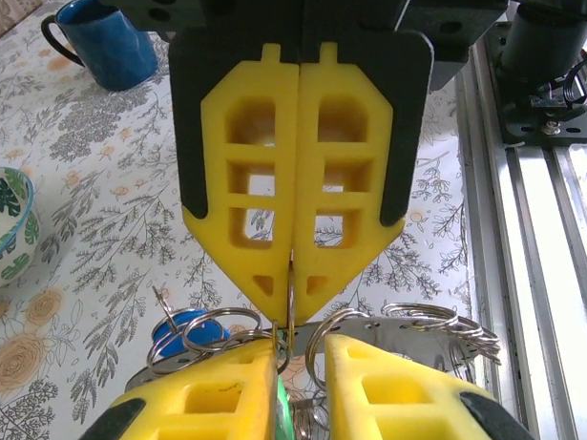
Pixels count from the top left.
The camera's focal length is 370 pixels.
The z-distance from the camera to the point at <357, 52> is 73 mm.
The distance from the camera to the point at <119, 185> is 360 mm.
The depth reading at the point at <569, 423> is 200 mm.
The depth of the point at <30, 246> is 290 mm.
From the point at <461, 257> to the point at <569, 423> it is 110 mm.
